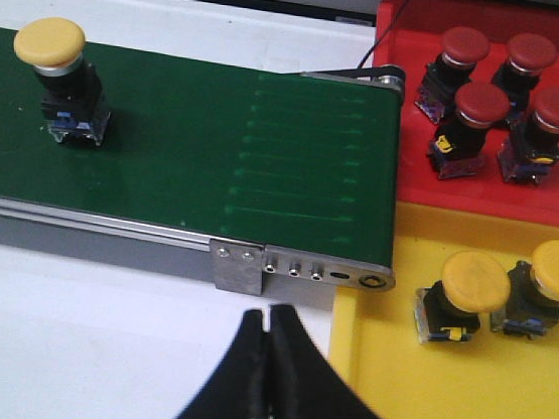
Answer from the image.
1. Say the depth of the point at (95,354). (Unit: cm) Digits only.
32.7
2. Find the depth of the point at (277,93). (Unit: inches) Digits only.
14.4
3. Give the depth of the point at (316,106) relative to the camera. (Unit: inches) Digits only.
14.2
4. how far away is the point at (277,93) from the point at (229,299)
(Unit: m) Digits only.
0.155
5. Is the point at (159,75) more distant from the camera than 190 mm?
Yes
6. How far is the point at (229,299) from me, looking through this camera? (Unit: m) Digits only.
0.353
